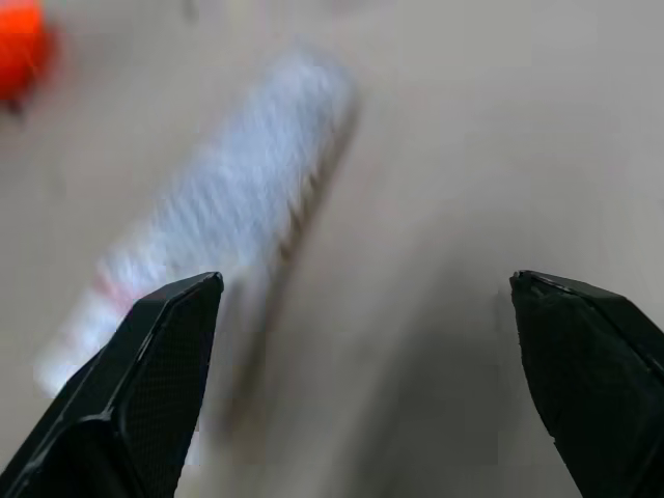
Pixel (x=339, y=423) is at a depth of 10.9 cm.
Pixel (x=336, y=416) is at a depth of 11.0 cm.
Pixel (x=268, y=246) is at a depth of 12.5 cm.
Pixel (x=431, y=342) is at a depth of 11.4 cm.
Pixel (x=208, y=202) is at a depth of 12.9 cm.
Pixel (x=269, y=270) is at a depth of 12.6 cm.
